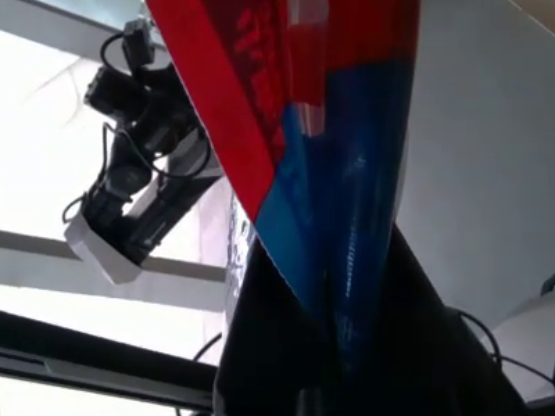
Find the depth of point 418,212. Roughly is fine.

1.57 metres, roughly.

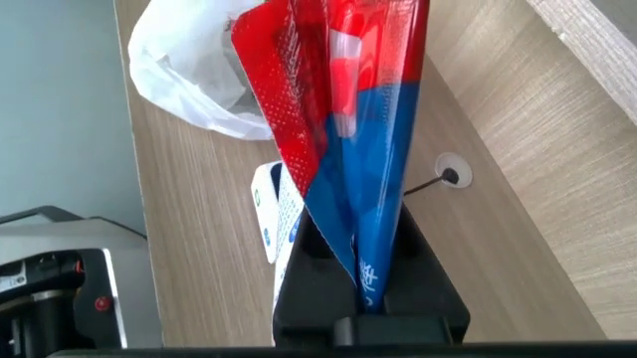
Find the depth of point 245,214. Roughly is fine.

0.36 metres, roughly.

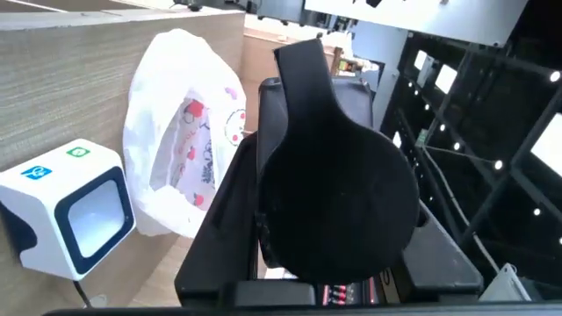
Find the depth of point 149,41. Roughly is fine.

0.39 metres, roughly.

